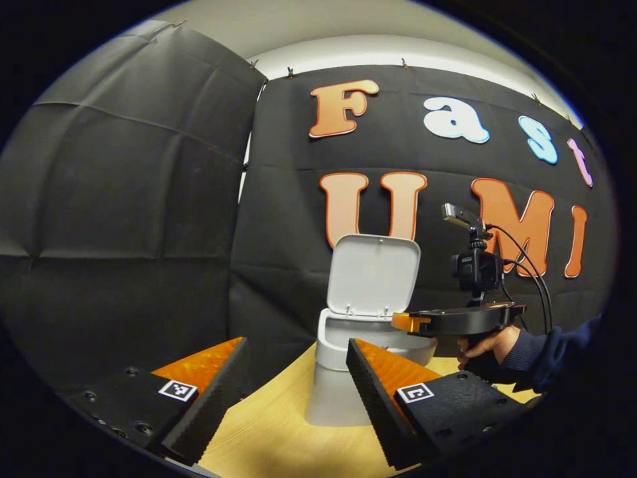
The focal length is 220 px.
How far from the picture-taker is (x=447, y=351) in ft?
2.031

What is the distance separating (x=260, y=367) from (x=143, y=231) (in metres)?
0.768

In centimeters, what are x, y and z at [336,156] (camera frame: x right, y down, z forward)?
(7.0, -34.9, 73.6)

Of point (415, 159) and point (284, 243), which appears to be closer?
point (415, 159)

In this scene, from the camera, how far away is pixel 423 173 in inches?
23.76

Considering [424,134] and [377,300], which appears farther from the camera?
[424,134]

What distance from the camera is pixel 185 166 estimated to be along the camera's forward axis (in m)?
0.533

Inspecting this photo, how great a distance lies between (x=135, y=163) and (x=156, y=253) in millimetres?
301

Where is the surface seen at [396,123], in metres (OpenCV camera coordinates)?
(0.300, -0.482, 0.644)

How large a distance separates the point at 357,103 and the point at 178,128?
2.249 feet

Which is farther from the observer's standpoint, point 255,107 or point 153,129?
point 255,107

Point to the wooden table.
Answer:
(273,432)

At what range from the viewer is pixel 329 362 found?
0.310 m

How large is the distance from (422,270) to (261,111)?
1014 mm

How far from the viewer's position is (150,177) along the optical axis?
1.412ft

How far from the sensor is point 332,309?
501mm

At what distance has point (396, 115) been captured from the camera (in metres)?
0.642

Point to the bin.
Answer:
(332, 392)

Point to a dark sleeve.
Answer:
(545, 352)

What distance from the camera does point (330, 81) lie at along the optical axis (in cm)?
75.4
